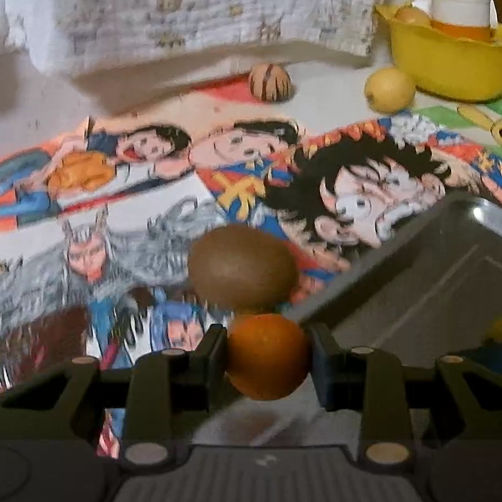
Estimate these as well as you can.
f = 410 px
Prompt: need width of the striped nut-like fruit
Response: It's about 5.0 cm across.

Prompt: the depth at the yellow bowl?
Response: Around 43.6 cm.

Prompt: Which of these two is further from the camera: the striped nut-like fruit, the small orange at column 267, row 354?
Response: Looks like the striped nut-like fruit.

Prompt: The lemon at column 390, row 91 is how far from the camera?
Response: Roughly 42.8 cm.

